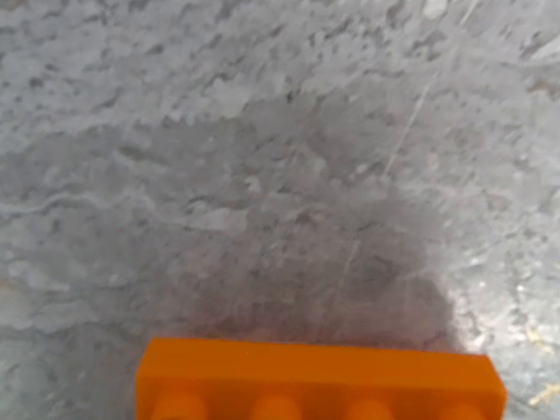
The camera depth at the long orange lego brick located at [318, 407] is eighty-five millimetres.
distance from the spot at [110, 144] to the long orange lego brick located at [318, 407] is roughly fifty-seven millimetres
Taking depth into account, the spot at [218, 139] and the spot at [399, 253] are forty millimetres apart.
